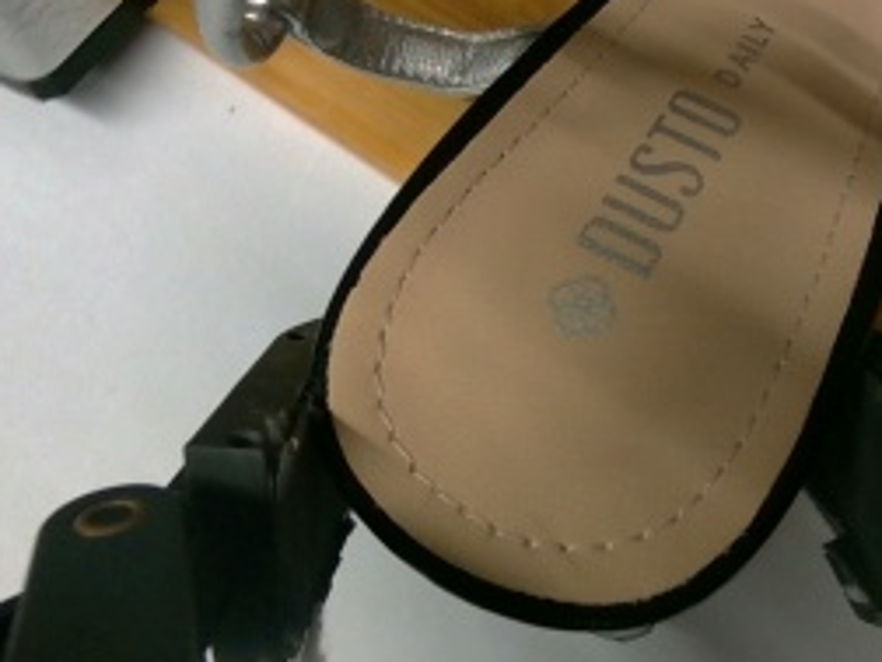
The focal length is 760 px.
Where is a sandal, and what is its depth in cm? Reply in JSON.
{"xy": [593, 334], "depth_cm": 8.1}
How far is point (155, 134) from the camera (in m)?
0.165
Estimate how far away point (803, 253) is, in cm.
8.6
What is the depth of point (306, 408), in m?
0.078
